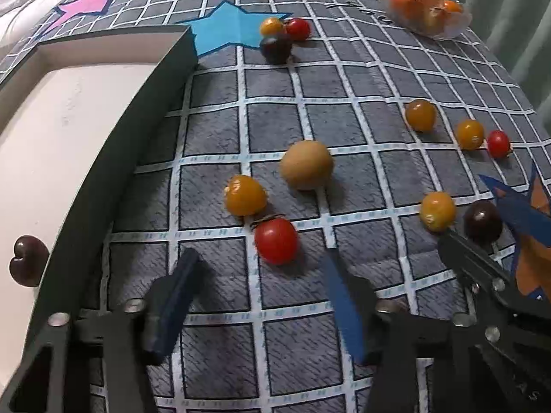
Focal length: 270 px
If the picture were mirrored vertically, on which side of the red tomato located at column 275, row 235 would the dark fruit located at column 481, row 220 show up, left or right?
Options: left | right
right
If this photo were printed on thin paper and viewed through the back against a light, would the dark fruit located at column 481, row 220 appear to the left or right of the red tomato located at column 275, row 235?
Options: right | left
left
